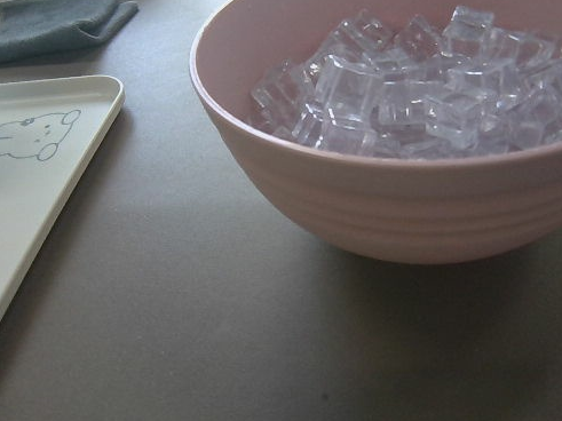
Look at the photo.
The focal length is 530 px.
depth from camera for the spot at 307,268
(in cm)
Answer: About 26.2 centimeters.
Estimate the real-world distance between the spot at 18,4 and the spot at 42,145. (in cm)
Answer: About 26.8 centimeters.
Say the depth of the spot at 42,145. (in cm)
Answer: About 37.3 centimeters.
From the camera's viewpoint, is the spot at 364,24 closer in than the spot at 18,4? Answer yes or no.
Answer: Yes.
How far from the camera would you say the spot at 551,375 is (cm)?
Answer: About 20.3 centimeters.
